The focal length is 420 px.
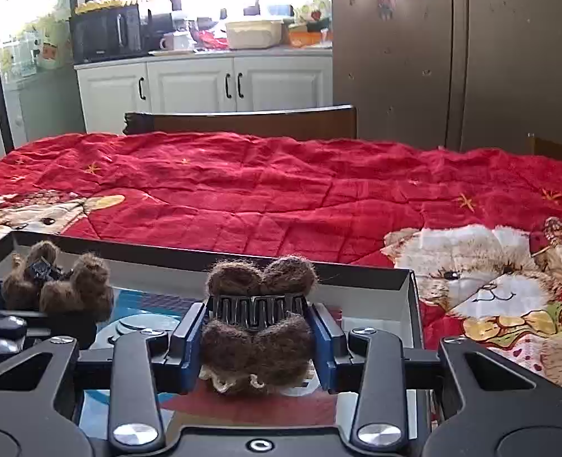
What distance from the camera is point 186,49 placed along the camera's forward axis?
1768 mm

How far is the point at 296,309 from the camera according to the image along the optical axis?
0.135m

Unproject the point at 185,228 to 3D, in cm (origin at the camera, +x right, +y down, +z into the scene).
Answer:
(-9.0, 0.0, 38.3)

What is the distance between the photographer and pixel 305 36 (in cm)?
172.7

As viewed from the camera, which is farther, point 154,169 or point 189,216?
point 154,169

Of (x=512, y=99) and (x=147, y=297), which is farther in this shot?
(x=512, y=99)

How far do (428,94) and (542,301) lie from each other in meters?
1.132

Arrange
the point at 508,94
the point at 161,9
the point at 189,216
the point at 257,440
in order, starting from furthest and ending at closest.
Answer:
the point at 161,9 → the point at 508,94 → the point at 189,216 → the point at 257,440

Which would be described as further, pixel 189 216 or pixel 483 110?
pixel 483 110

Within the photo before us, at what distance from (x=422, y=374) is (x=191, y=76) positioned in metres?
1.890

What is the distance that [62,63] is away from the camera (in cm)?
194.4

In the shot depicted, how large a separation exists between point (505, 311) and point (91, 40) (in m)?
2.193

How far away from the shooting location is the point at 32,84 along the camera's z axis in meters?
1.782

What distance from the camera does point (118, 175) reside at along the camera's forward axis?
0.497 metres

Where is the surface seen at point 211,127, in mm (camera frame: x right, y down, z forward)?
(-133, -193, 775)

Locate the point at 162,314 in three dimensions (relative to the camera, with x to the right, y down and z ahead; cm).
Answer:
(-7.8, 5.8, 26.6)

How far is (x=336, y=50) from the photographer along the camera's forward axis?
4.123ft

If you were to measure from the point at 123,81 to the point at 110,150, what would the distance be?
4.955 feet

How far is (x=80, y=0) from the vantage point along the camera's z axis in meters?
1.931

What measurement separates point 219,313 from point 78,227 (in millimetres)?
323

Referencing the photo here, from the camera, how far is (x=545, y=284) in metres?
0.284

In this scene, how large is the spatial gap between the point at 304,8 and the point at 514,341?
1819 millimetres

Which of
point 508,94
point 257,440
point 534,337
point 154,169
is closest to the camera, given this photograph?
point 257,440
